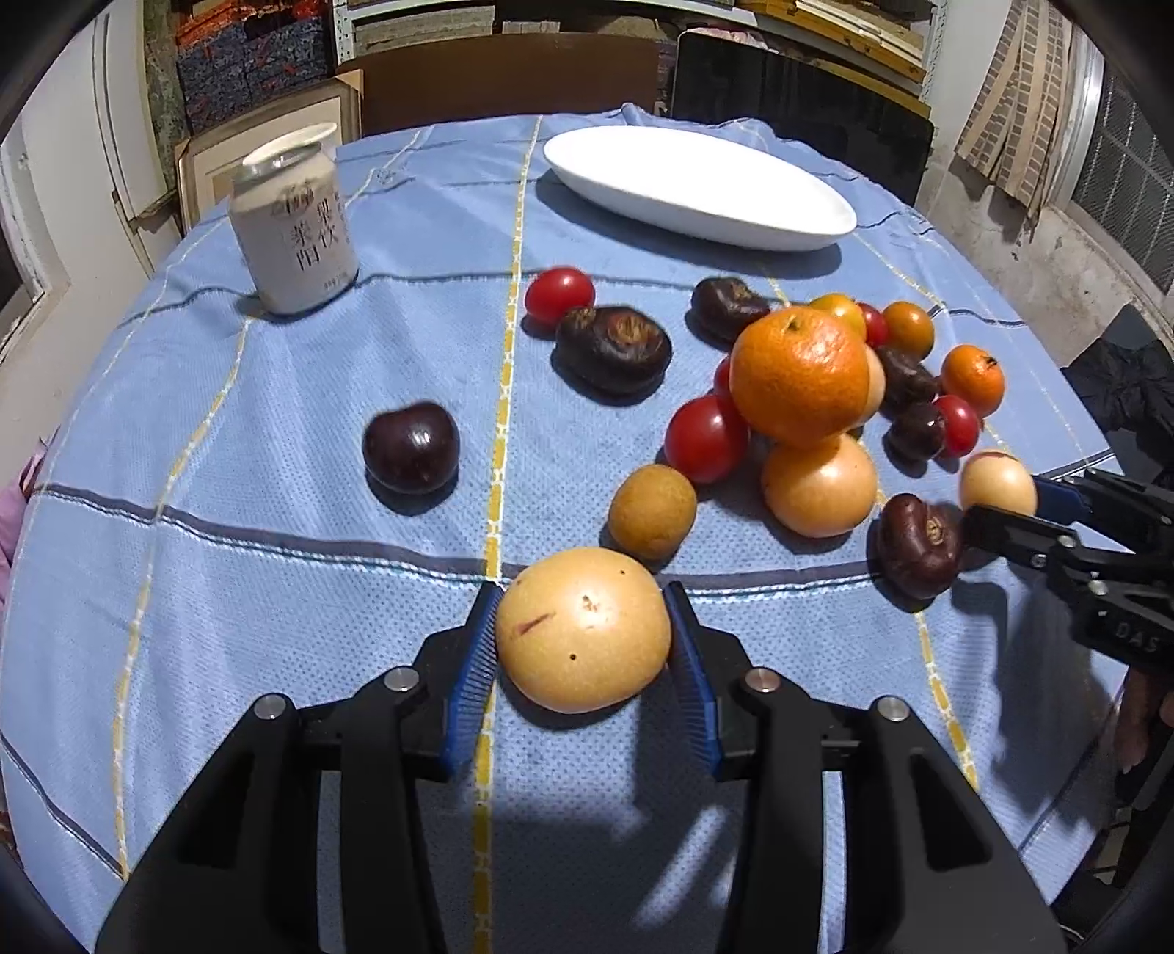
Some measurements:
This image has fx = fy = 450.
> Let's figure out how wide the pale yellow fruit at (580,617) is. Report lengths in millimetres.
41 mm
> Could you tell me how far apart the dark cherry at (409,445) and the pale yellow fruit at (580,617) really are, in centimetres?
7.8 cm
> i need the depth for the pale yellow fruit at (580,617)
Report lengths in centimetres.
9.4 cm
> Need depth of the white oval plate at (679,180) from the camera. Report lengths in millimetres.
331 mm
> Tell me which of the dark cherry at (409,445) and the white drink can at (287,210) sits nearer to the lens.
the dark cherry
